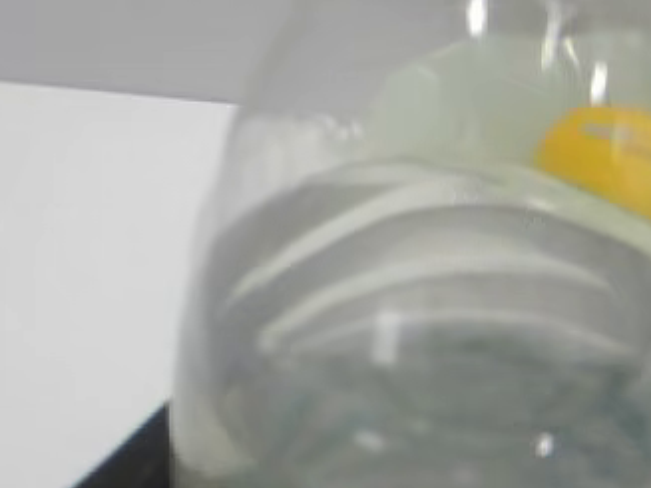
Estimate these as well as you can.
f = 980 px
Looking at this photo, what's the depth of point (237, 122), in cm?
38.9 cm
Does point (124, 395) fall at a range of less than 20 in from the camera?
yes
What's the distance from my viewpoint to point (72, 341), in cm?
28.9 cm
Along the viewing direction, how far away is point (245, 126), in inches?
15.0 in
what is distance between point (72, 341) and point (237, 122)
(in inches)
5.1 in
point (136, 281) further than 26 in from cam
no
